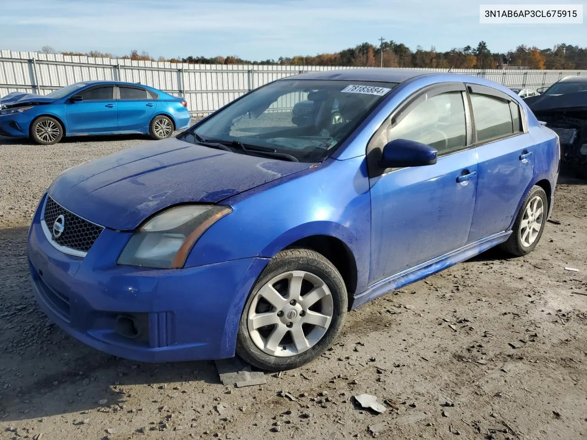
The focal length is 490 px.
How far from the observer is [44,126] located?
1095 cm

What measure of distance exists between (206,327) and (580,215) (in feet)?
19.4

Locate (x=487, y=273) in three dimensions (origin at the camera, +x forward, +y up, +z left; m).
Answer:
(4.48, -0.49, -1.76)

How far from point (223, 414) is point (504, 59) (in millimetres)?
86669

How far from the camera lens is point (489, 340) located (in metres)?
3.31

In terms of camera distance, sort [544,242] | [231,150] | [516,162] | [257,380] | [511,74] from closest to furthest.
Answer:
1. [257,380]
2. [231,150]
3. [516,162]
4. [544,242]
5. [511,74]

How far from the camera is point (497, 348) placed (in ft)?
10.5

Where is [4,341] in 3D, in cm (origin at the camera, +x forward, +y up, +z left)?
(304, -75, 179)

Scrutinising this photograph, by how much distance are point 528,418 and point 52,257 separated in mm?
2626

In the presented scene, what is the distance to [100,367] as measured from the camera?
2832 mm

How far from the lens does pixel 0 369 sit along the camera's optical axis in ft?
9.07

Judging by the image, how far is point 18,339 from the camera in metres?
3.07

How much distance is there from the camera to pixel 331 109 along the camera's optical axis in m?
3.44

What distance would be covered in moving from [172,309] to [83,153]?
876cm

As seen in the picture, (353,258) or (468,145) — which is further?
(468,145)

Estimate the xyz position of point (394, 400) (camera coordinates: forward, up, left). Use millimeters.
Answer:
(2643, -968, -540)

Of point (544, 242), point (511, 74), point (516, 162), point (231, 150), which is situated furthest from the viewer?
point (511, 74)

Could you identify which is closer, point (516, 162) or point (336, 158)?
point (336, 158)

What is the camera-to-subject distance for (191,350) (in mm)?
2500

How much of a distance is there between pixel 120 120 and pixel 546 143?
33.0 ft

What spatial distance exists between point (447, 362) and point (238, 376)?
128 cm

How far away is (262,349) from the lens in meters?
2.74

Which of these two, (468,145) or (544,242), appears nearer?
(468,145)
